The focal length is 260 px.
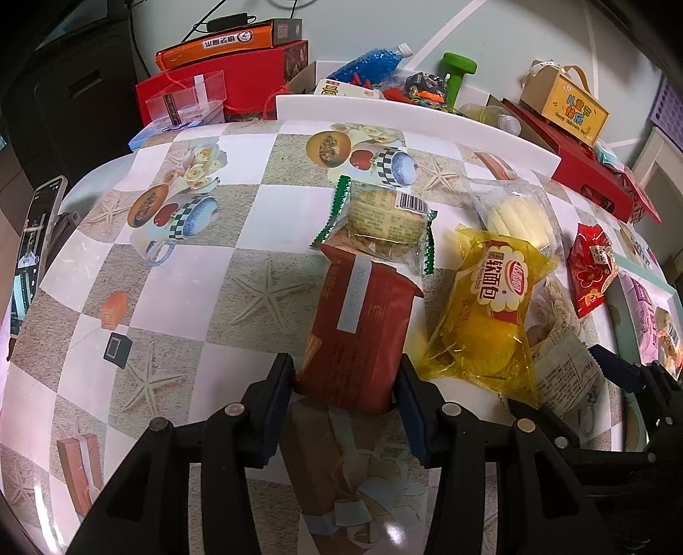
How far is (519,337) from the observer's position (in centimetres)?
10.6

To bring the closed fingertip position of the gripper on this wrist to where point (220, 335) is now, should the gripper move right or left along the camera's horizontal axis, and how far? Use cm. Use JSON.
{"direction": "left", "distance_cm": 6.5}

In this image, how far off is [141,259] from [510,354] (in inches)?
9.56

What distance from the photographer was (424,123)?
0.251 meters

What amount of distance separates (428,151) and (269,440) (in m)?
0.261

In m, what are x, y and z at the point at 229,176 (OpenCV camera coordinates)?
(-0.095, -0.101, 0.195)

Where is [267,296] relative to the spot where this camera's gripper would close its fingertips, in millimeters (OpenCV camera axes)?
(-41, -33, 16)

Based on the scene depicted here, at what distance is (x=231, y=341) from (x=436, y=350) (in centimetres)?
10.9

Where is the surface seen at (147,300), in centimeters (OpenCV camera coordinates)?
(-12.6, 0.4, 13.8)

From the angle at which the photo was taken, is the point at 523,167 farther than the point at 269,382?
Yes

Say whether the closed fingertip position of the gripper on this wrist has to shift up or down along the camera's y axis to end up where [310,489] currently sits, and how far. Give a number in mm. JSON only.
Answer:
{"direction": "down", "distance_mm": 56}

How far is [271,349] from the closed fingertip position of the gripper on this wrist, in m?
0.036

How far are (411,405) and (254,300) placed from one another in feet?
0.335

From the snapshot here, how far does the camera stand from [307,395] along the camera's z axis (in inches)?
4.05

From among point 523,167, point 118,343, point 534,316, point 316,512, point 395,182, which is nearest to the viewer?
point 316,512

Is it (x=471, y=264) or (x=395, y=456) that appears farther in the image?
(x=471, y=264)

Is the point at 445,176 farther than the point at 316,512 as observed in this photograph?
Yes

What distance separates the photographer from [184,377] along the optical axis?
4.64 inches

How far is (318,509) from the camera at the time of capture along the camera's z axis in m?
0.091

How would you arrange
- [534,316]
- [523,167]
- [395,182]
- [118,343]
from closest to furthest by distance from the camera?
[118,343] < [534,316] < [395,182] < [523,167]

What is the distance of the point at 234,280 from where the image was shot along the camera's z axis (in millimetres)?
150

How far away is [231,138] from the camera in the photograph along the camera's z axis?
8.22 inches

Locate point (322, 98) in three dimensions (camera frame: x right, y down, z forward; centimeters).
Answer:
(-2.0, -22.4, 24.0)

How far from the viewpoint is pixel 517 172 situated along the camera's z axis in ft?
0.764

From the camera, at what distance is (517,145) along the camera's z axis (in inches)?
9.77

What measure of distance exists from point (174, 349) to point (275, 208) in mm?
119

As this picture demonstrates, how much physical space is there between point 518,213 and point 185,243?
0.793ft
